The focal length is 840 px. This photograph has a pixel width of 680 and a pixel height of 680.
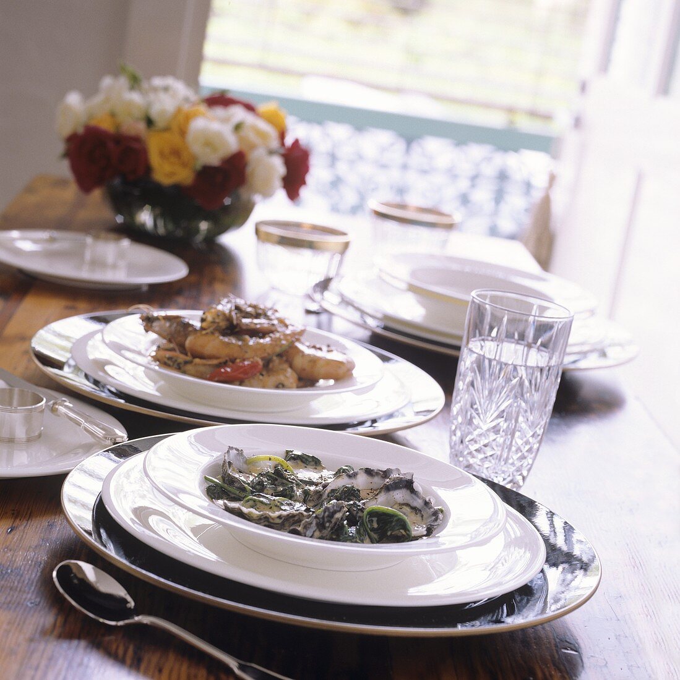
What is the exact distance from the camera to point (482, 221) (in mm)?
4969

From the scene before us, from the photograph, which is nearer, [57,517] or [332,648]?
[332,648]

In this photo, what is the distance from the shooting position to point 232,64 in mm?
5156

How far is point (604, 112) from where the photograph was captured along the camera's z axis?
154 inches

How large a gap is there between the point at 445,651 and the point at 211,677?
0.16 m

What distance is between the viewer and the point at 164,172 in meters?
1.62

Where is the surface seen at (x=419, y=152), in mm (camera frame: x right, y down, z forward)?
(464, -1099, 4934)

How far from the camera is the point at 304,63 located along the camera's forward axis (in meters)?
5.22

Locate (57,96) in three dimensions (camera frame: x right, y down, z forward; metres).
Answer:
(-1.13, -0.97, 3.37)

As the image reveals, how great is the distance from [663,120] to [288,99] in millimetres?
2296

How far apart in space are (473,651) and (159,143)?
1303 mm

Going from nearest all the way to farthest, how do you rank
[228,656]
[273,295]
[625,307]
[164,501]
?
[228,656]
[164,501]
[273,295]
[625,307]

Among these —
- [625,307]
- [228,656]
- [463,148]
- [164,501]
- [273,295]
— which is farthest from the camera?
[463,148]

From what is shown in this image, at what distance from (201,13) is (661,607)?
9.87ft

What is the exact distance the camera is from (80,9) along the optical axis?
3209 millimetres

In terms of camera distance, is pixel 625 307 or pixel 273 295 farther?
pixel 625 307

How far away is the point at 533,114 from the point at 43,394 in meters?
4.92

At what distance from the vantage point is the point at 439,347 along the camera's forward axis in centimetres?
119

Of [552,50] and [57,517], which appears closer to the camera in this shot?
[57,517]

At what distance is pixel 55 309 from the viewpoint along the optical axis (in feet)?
4.08

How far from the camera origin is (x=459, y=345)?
3.91 feet

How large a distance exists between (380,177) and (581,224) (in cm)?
132

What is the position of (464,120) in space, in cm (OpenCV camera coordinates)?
(74, -129, 496)
